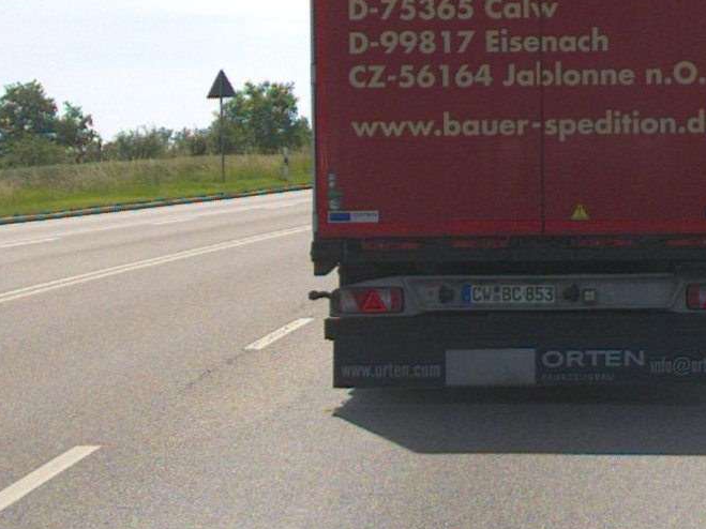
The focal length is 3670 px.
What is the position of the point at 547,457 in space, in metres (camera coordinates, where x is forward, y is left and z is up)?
(17.04, -0.90, -0.89)

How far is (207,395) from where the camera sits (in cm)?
2074

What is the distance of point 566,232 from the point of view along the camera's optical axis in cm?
1978

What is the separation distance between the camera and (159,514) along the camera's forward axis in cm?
1472

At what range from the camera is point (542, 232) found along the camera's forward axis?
19.8m

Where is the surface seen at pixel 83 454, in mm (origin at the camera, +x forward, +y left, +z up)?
(17440, 1277, -892)

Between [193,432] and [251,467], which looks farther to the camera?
[193,432]

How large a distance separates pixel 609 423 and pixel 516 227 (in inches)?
48.3

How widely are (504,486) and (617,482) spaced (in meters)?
0.54

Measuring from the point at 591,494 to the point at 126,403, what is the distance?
5.30 m

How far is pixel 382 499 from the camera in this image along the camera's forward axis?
15.2 metres

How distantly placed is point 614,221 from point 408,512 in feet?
17.5

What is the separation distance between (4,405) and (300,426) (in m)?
2.18

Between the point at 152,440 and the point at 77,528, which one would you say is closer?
the point at 77,528

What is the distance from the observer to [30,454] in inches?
685

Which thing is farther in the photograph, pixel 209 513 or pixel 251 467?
pixel 251 467

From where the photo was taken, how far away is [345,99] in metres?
19.8

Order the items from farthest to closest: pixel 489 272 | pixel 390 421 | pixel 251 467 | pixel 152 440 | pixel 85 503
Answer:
pixel 489 272, pixel 390 421, pixel 152 440, pixel 251 467, pixel 85 503

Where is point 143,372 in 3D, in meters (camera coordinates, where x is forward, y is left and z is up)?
(23.07, 1.31, -0.67)

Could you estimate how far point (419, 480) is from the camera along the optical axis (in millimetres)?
15958

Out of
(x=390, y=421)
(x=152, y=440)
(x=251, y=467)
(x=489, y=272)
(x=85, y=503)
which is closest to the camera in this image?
(x=85, y=503)

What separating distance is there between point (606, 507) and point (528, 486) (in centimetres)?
73

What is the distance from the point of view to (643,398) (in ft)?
67.4
